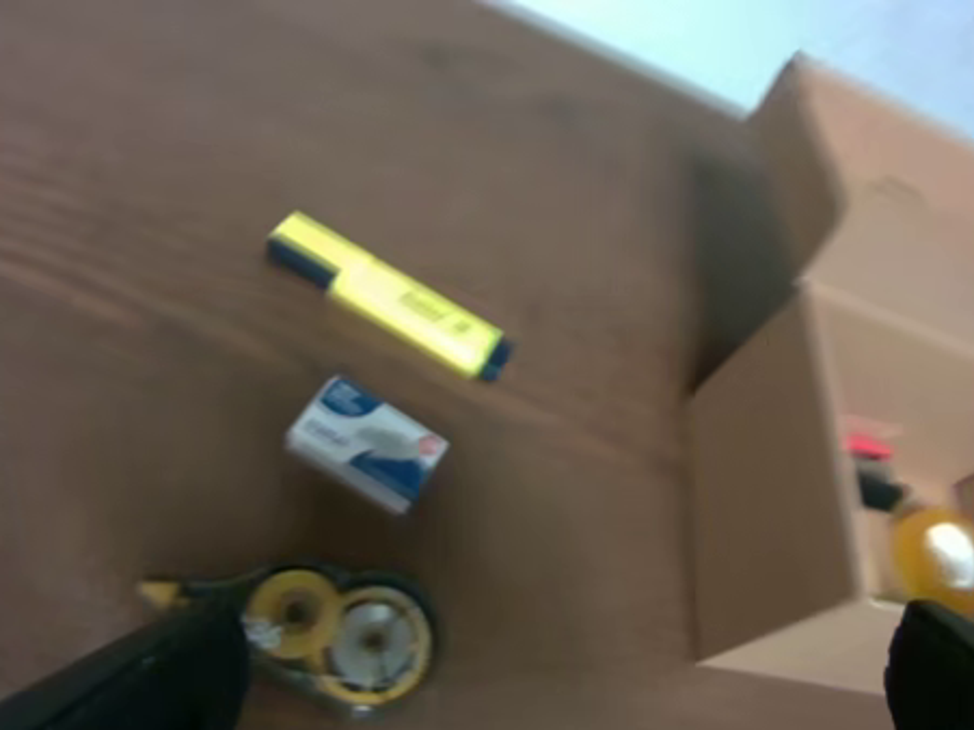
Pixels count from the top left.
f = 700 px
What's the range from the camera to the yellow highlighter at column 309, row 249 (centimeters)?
The yellow highlighter at column 309, row 249 sits about 30.5 centimeters away.
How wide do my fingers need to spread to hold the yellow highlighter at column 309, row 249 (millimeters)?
Probably around 25 millimeters.
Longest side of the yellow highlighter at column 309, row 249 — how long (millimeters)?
Roughly 114 millimeters.
